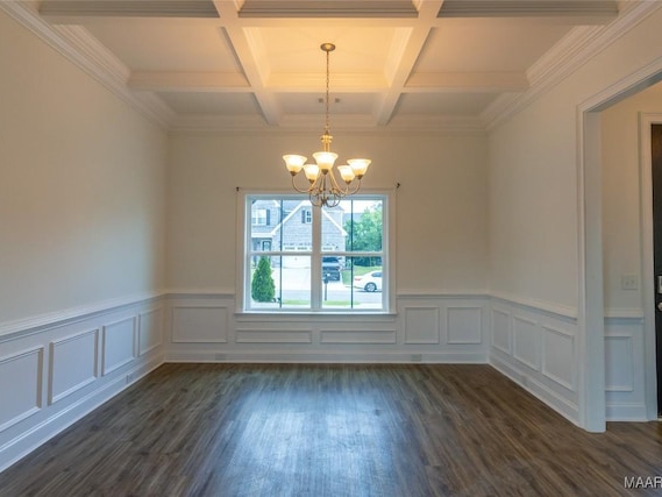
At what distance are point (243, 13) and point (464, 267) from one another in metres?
3.65

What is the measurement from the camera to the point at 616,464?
2483 mm

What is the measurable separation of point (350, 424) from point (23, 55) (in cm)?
344

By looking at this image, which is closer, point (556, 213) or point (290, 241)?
point (556, 213)

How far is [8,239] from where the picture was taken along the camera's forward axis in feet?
7.75

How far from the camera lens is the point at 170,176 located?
4.76 metres

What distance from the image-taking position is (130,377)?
154 inches

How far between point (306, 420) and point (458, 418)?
1245mm

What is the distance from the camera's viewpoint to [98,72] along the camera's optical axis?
3.24 metres

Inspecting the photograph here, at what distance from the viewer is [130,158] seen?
12.7 ft

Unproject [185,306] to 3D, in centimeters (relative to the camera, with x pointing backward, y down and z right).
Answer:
(-473, 72, -179)

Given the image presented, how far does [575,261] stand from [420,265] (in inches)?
75.0

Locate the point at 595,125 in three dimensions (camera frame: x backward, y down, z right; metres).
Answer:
(-2.99, -0.95, 2.02)

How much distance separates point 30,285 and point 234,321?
95.8 inches

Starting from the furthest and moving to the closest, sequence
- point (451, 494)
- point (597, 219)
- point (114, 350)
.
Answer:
point (114, 350) > point (597, 219) > point (451, 494)

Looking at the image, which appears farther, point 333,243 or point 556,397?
point 333,243

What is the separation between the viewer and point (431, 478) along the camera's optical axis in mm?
2313

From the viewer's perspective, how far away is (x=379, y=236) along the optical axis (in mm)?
4945

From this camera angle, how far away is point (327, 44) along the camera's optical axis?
310cm

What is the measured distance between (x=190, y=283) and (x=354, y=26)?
343 cm

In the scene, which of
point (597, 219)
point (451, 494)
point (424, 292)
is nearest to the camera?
point (451, 494)

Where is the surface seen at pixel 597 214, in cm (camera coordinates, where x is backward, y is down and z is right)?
(-298, -26, 203)

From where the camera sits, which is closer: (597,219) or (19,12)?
(19,12)
